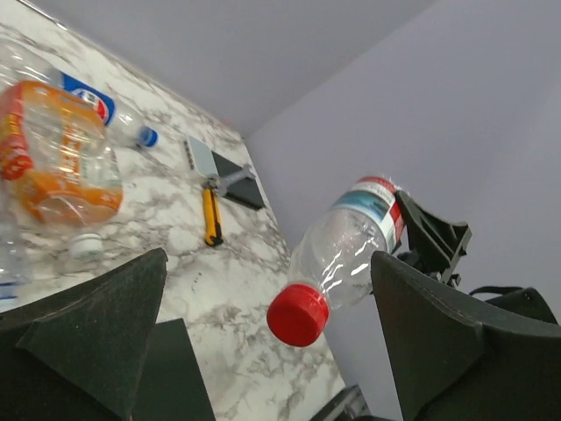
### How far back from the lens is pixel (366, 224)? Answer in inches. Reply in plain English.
Pixel (366, 224) lies at roughly 10.0 in from the camera.

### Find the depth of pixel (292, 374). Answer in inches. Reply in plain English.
From where the picture was taken, pixel (292, 374) is about 24.2 in away.

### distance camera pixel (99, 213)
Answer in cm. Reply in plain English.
The distance between the lens and pixel (99, 213) is 37.4 cm.

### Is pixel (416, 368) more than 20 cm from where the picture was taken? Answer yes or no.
No.

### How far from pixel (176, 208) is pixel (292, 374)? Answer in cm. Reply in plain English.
As the crow flies, pixel (292, 374) to pixel (176, 208) is 35.7 cm.

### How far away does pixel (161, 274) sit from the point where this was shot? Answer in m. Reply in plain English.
Seen from the camera, pixel (161, 274) lies at a depth of 0.144 m.

